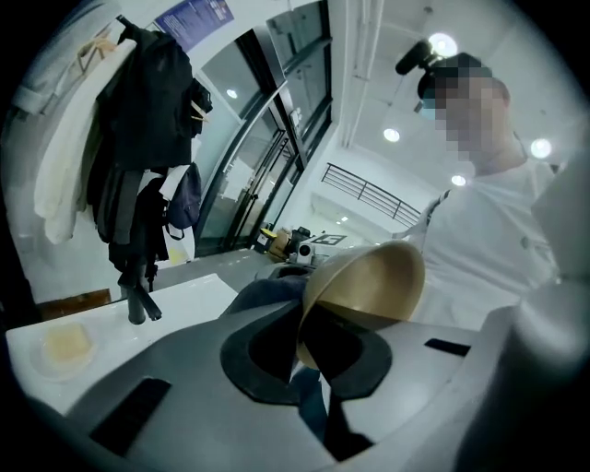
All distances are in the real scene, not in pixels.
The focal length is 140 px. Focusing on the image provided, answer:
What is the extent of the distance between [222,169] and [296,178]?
8.709 ft

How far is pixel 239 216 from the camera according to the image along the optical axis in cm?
228.4

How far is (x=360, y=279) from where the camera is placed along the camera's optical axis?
0.12 metres

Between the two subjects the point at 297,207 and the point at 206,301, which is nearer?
the point at 206,301

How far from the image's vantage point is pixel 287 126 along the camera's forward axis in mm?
2034

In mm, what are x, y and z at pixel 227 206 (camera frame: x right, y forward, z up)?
(-1054, 1906, 404)

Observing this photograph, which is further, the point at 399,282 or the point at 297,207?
the point at 297,207

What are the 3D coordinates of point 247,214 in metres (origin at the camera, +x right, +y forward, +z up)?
(-0.928, 2.432, 0.346)

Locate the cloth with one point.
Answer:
[265, 291]

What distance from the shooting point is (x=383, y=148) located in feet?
13.25

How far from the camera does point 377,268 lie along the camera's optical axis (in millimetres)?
120

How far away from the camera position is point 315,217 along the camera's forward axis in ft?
16.00

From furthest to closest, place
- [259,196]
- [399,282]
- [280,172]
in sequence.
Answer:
[280,172] → [259,196] → [399,282]

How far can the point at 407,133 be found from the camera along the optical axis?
289.5cm

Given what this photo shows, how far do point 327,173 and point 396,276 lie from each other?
506.8 cm

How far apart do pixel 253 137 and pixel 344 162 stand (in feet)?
12.62

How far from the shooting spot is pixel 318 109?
9.505 feet

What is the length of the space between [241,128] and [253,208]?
146.8cm
